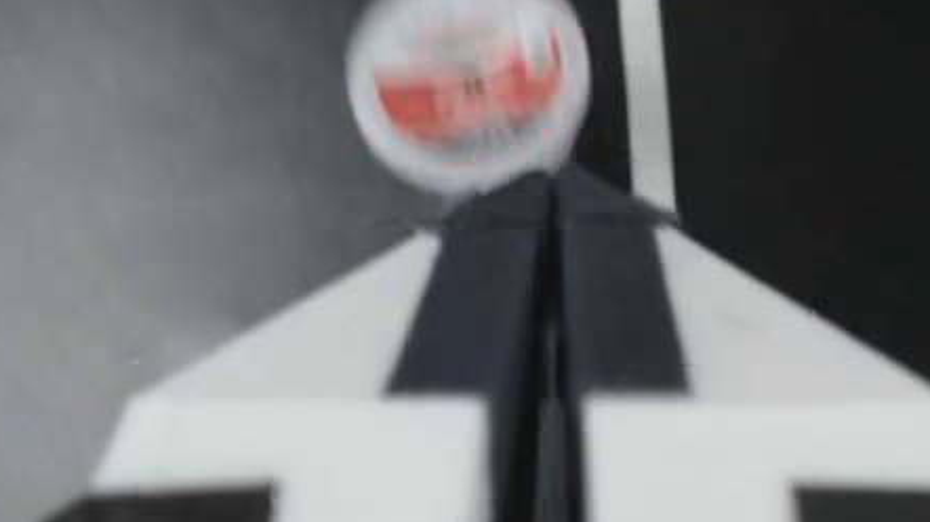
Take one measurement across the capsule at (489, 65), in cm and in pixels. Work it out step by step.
True span ≈ 5.4 cm
Edge pixels: (351, 110), (583, 35)
Span in the image = √((583 - 351)² + (110 - 35)²) = 244 px
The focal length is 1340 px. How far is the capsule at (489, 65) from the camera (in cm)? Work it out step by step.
Distance from the camera = focal length · true span / span in the image = 1340 · 5.4 / 244 = 29.7 cm
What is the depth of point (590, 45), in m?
0.320
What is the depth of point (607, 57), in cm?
31.9
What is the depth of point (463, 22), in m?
0.299
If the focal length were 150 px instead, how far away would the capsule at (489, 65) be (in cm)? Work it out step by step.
Distance from the camera = focal length · true span / span in the image = 150 · 5.4 / 244 = 3.3 cm
